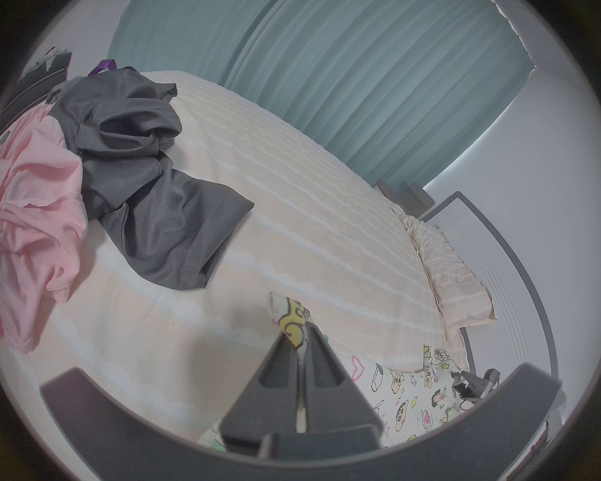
### Which one is farther, camera-wise: the spot at pixel (423,316) or the spot at pixel (409,166)? Tell me briefly.
The spot at pixel (409,166), I'd say.

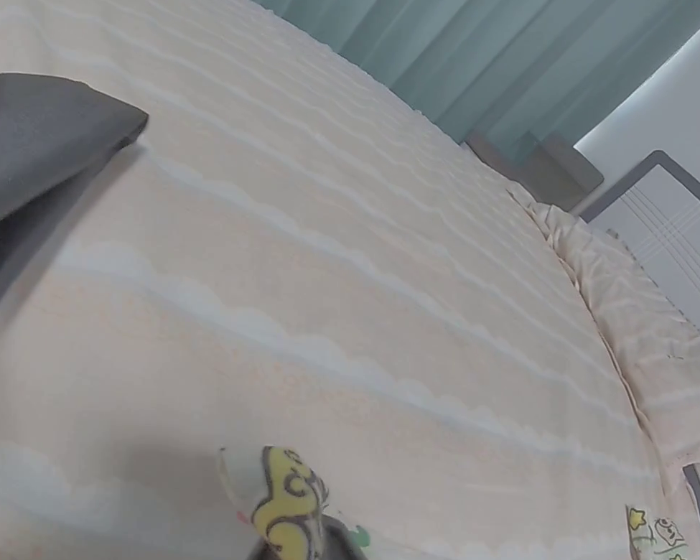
### Which one is farther, camera-wise: the spot at pixel (136,146) or the spot at pixel (105,546)? Tell me briefly.
The spot at pixel (136,146), I'd say.

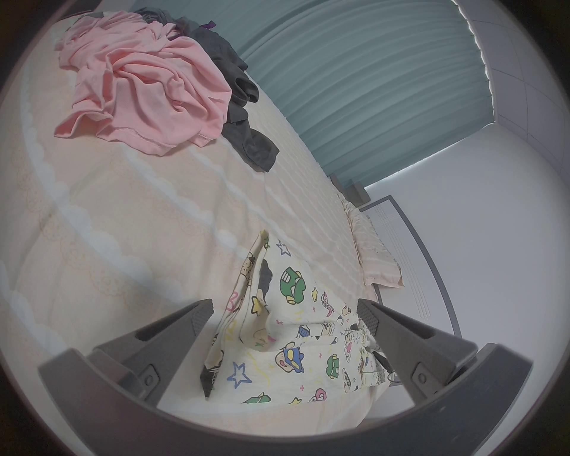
### Which one is farther, camera-wise: the spot at pixel (286,91) or the spot at pixel (253,324)? Tell me briefly.
The spot at pixel (286,91), I'd say.

